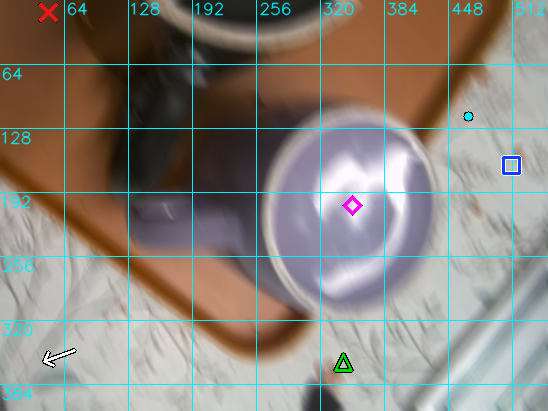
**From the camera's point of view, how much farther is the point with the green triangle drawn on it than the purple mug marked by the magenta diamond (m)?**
0.116 m

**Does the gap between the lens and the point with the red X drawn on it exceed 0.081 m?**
yes

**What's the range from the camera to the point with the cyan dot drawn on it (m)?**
0.318 m

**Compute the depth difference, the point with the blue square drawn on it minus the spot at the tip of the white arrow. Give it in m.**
0.114 m

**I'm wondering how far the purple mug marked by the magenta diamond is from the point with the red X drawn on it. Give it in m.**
0.164 m

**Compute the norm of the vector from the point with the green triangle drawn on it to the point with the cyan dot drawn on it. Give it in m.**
0.160 m

